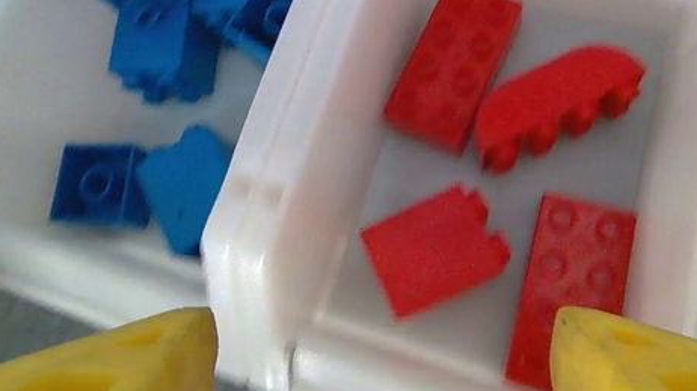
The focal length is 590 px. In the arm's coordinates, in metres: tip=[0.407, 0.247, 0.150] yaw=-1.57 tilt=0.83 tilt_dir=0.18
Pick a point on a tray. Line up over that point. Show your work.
Tray: at (290, 210)
Going straight down, the gripper lands at: (451, 337)
Gap right in the image ≈ -0.037 m
Gap up in the image ≈ 0.032 m
Image right, in the arm's axes = (cos(yaw), sin(yaw)) = (cos(-1.57), sin(-1.57)) = (0.001, -1.000)
Image up, in the arm's axes = (-sin(yaw), cos(yaw)) = (1.000, 0.001)
Move = gap right * image right + gap up * image up = -0.037 * (0.001, -1.000) + 0.032 * (1.000, 0.001) = (0.032, 0.037) m
Goal = tip + move = (0.407, 0.247) + (0.032, 0.037) = (0.439, 0.284) m
Length of the move = sqrt(0.032^2 + 0.037^2) = 0.049 m
Already lined up (within 0.02 m)? 0.049 >= 0.02, so no
